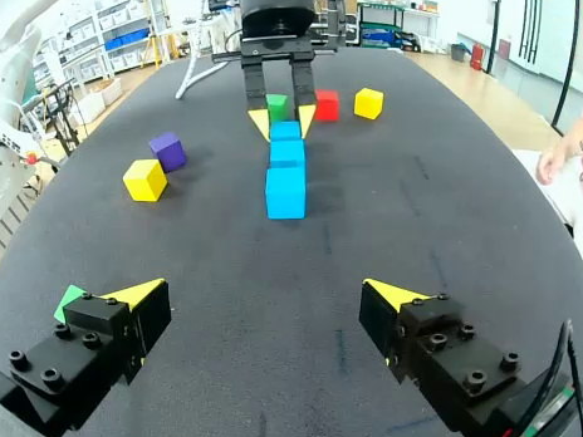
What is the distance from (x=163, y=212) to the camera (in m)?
0.226

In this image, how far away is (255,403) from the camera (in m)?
0.125

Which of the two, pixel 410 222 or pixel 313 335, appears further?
pixel 410 222

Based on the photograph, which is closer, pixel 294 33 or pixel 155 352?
pixel 155 352

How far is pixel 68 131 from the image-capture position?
1.078 meters

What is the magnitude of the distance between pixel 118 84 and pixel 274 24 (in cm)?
343.6

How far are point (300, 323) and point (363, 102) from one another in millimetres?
284

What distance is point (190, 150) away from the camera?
0.292 metres

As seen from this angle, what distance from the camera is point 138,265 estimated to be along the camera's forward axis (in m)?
0.188

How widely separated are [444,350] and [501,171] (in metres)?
0.309

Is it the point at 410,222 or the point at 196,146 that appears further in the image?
the point at 196,146

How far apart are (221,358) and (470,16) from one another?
578.4 cm

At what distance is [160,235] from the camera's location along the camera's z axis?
0.685ft

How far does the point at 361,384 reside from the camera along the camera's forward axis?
131 millimetres

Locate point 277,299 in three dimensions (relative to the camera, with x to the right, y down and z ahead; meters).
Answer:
(-0.009, 0.054, 0.172)

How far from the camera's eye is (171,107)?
1.267 ft

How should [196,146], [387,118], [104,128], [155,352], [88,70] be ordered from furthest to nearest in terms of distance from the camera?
[88,70]
[104,128]
[387,118]
[196,146]
[155,352]

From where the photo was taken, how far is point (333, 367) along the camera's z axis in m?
0.140

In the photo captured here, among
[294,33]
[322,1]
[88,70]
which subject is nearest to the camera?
[294,33]

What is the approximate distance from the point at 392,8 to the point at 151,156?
14.312ft

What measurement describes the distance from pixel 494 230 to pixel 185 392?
277 millimetres

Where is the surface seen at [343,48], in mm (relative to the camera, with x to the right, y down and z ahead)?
(147, -447, 593)

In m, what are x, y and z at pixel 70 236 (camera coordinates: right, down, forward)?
(-0.225, 0.026, 0.204)
